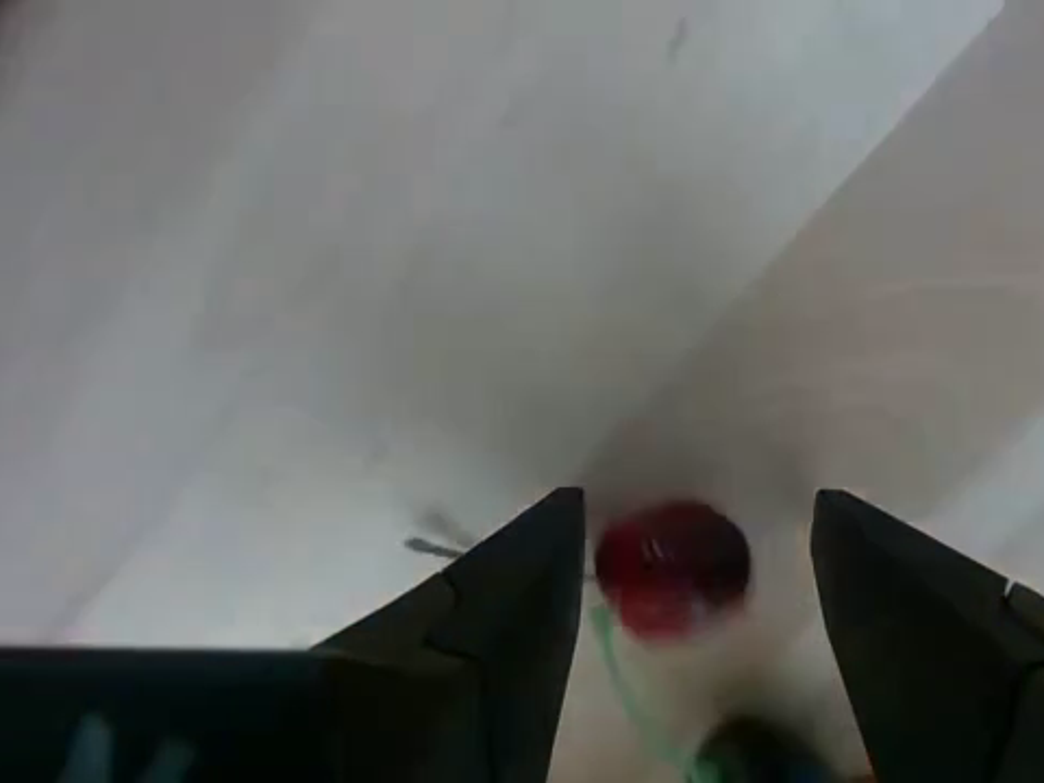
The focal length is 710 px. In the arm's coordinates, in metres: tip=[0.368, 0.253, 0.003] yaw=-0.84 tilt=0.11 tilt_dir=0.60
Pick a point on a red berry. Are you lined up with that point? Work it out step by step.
Red berry: at (670, 564)
Spot straight below the gripper: (682, 476)
Error right in the picture: about -0.002 m
Error up in the picture: about -0.016 m
Picture right, in the arm's axes = (cos(yaw), sin(yaw)) = (cos(-0.84), sin(-0.84)) = (0.667, -0.745)
Picture up, in the arm's axes = (-sin(yaw), cos(yaw)) = (0.745, 0.667)
Move = error right * picture right + error up * picture up = -0.002 * (0.667, -0.745) + (-0.016) * (0.745, 0.667) = (-0.013, -0.009) m
New position = tip + move = (0.368, 0.253) + (-0.013, -0.009) = (0.355, 0.244) m
Distance to move = sqrt((-0.013)^2 + (-0.009)^2) = 0.016 m
Lined up (within 0.02 m)? 0.016 < 0.02, so yes
